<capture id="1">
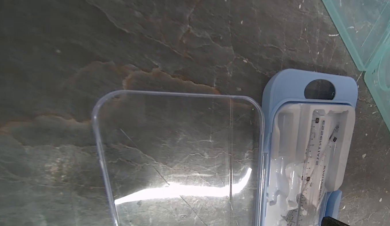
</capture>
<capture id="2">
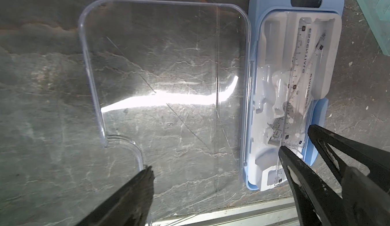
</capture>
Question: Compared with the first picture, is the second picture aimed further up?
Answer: No

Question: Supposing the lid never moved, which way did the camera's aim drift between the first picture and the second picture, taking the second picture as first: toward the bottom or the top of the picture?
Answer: The top

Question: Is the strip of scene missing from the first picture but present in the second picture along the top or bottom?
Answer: Bottom

